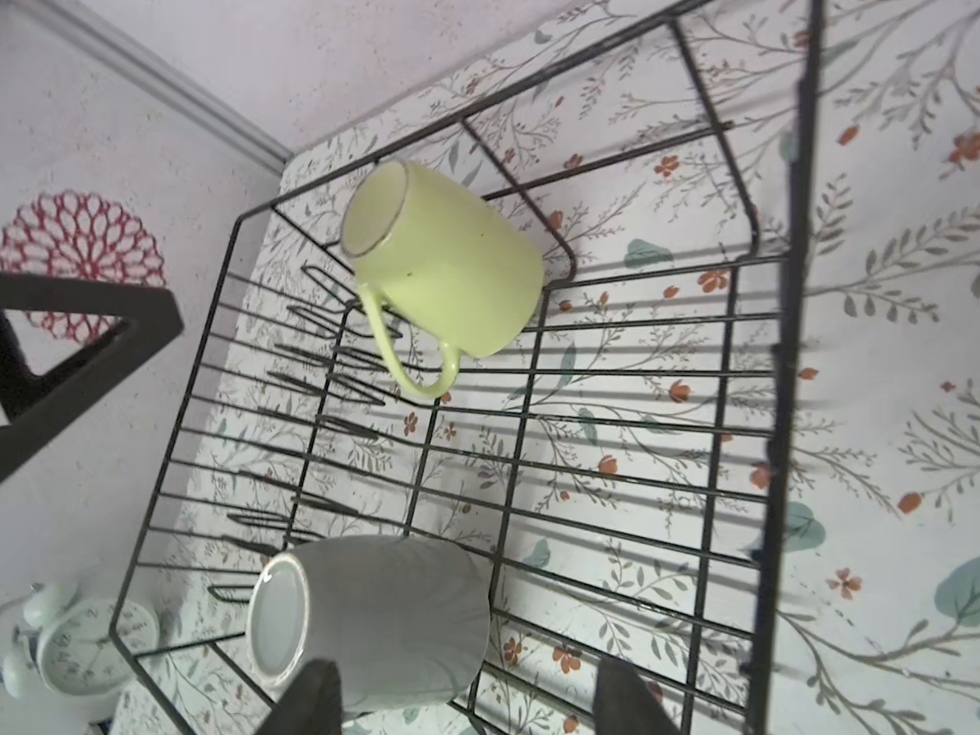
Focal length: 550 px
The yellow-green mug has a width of 9 centimetres.
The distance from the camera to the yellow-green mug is 29 centimetres.
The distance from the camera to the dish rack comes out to 48 centimetres.
